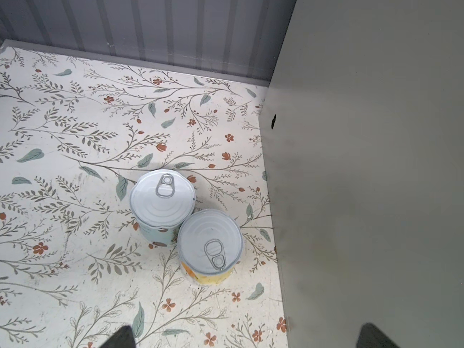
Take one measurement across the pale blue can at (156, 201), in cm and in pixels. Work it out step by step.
Actual span ≈ 7.3 cm
Edges: (133, 187), (185, 220)
Span in the image = √((185 − 133)² + (220 − 187)²) = 62 px
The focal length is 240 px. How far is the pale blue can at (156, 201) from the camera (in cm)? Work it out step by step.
Depth = focal length × actual span / span in the image = 240 × 7.3 / 62 = 28.3 cm
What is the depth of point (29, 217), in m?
0.302
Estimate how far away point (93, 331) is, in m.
0.265
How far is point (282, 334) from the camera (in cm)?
30.5
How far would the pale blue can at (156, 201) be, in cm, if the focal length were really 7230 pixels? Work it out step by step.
Depth = focal length × actual span / span in the image = 7230 × 7.3 / 62 = 851.3 cm
